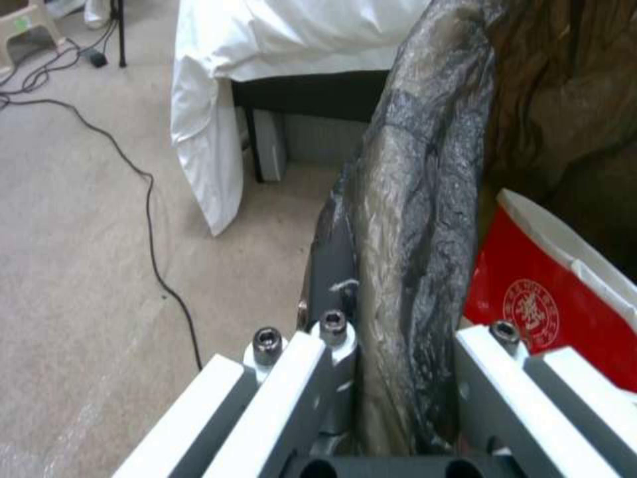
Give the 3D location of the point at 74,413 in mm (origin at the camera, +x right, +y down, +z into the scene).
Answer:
(-419, 220, 544)

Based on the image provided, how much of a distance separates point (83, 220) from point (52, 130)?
46.8 cm

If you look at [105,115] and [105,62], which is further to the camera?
[105,62]

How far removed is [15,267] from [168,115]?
1.848 ft

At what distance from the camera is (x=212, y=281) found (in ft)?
2.277

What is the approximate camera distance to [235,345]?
23.77 inches

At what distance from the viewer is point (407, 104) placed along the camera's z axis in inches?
5.29

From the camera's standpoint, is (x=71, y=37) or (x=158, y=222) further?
(x=71, y=37)

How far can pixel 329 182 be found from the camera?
870 millimetres

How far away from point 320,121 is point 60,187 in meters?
0.750

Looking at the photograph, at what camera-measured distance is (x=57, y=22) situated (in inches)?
66.68

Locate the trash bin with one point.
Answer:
(411, 219)

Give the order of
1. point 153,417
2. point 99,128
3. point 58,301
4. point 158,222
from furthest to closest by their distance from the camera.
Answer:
point 99,128, point 158,222, point 58,301, point 153,417

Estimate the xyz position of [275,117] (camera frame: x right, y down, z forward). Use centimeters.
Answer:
(-10.8, -22.4, 77.5)

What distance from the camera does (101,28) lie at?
1629mm

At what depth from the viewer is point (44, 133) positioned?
1075mm

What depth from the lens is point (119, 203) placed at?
0.855 m

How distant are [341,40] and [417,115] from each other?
0.485 m
